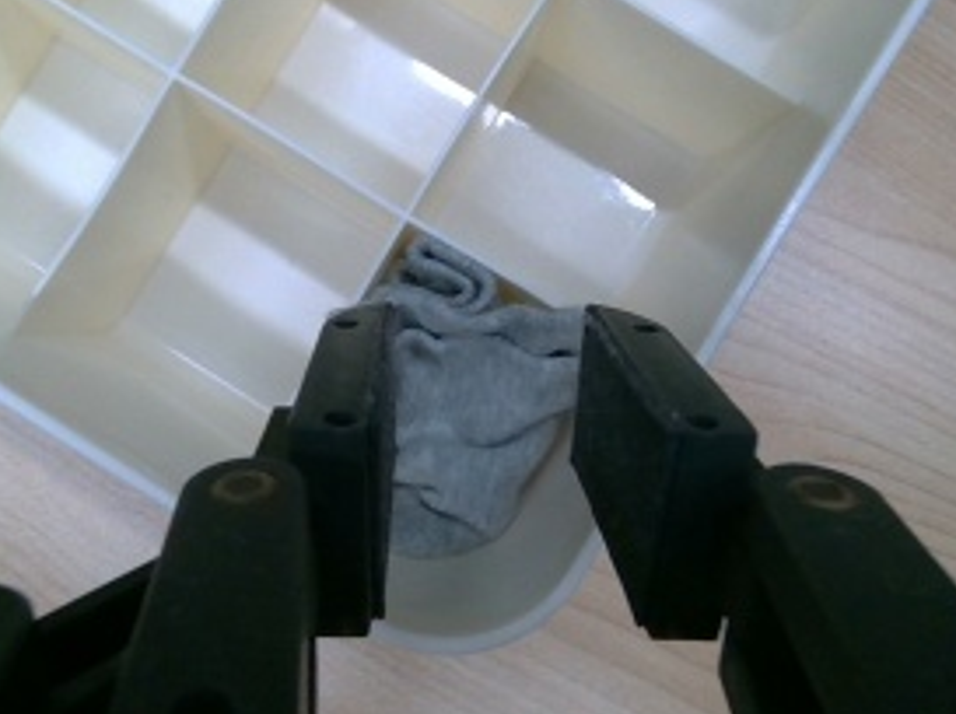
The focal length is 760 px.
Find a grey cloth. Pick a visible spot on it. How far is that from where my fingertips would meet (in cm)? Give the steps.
Where the fingertips would meet: at (486, 387), depth ≈ 11.2 cm
Grey cloth: at (481, 351), depth ≈ 16.8 cm
Forward = object depth - fingertip depth = 16.8 - 11.2 = 5.6 cm
Right of the fingertips ≈ 0.3 cm
Down from the fingertips ≈ -0.4 cm
Total distance = sqrt(forward^2 + right^2 + down^2) = sqrt(5.6^2 + 0.3^2 + (-0.4)^2) = 5.6 cm
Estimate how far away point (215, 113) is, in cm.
17.4
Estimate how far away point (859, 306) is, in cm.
20.7
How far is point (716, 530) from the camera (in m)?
0.08
